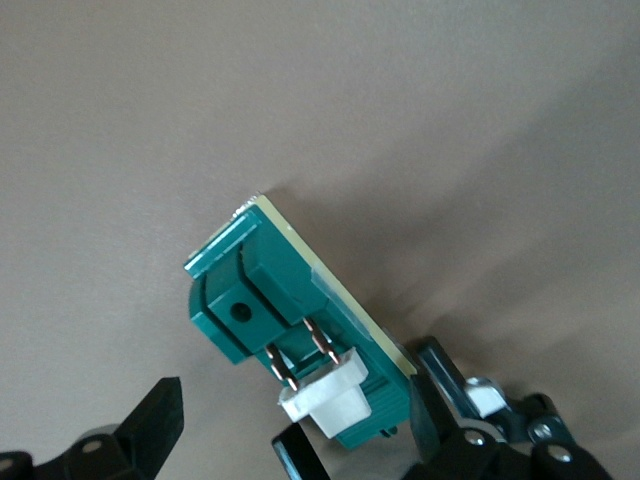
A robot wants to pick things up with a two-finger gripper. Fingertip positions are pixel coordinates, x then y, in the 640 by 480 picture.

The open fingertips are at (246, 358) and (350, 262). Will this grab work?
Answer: Yes

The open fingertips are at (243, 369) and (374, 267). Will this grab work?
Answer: Yes

